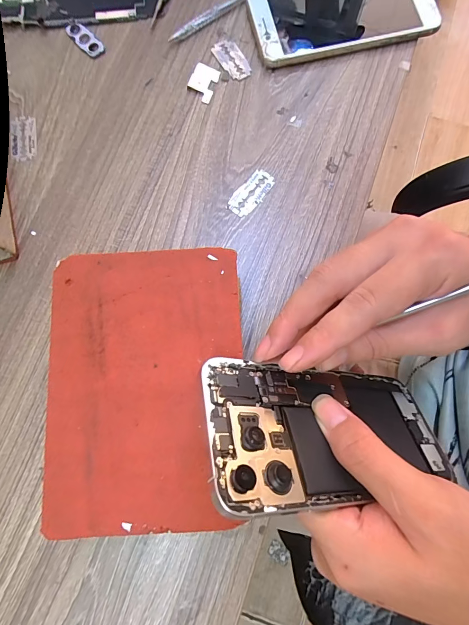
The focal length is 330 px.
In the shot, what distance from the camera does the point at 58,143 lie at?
0.891ft

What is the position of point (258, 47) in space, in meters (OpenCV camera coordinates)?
(0.021, -0.227, 0.282)

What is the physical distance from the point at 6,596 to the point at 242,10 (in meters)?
0.48

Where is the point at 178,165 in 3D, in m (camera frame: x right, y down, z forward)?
(-0.045, -0.119, 0.265)

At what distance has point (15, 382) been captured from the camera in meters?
0.23

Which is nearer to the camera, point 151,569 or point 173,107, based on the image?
point 151,569

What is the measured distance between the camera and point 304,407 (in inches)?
7.39

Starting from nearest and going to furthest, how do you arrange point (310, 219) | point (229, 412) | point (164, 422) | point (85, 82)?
point (229, 412), point (164, 422), point (310, 219), point (85, 82)

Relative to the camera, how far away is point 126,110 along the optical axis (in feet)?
0.91

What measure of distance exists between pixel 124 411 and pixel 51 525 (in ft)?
0.23

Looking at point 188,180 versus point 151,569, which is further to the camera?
point 188,180

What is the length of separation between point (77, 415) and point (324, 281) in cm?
15.8

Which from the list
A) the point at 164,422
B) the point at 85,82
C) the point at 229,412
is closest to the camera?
the point at 229,412

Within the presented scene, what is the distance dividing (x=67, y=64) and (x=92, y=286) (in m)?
0.23

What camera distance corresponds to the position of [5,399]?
0.757ft

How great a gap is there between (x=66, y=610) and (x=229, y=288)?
8.82 inches

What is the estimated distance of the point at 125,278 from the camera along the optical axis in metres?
0.20

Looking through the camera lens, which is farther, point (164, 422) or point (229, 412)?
point (164, 422)

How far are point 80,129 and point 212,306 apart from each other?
203mm

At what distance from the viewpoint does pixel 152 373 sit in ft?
0.63

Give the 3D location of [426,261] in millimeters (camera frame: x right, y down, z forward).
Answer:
(97, -26, 166)

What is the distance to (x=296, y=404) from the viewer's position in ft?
0.61

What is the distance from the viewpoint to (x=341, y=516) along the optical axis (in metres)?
0.15
